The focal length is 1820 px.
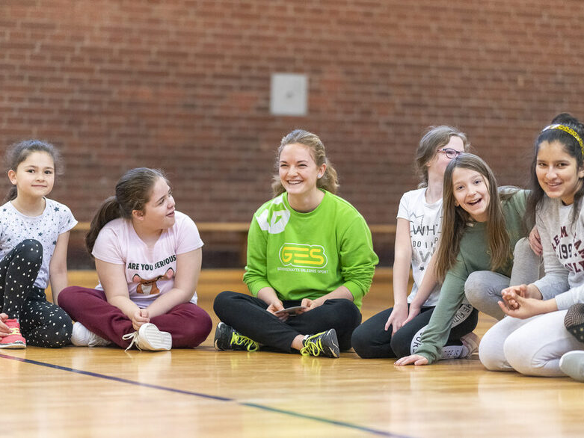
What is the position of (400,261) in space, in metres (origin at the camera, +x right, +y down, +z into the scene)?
(0.34, 0.13, 5.66)

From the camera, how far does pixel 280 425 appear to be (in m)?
3.23

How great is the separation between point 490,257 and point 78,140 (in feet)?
19.6

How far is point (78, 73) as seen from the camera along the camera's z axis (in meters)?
10.8

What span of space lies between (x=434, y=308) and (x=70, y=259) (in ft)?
18.0

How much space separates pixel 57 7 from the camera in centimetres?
1065

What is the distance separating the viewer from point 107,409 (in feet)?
11.6

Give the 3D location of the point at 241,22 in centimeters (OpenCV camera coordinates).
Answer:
(-32, -124, 1140)

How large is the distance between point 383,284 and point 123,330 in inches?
244

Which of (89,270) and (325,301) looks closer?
(325,301)

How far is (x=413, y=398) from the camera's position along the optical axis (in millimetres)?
3877

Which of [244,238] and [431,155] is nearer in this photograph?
[431,155]

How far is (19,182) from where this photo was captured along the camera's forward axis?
598 cm

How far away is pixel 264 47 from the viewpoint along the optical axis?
37.7ft

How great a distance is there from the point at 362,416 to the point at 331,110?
8.41m

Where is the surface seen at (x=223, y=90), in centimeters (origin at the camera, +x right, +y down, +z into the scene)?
(-43, -81, 1137)

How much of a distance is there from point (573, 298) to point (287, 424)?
5.09 ft

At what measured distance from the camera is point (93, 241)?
6097mm

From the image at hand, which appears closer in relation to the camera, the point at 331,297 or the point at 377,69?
the point at 331,297

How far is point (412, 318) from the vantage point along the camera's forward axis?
546 cm

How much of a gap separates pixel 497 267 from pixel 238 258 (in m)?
6.33

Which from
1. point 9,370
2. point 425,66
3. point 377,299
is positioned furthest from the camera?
point 425,66

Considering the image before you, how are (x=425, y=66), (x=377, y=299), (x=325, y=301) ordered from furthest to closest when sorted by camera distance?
(x=425, y=66) > (x=377, y=299) > (x=325, y=301)
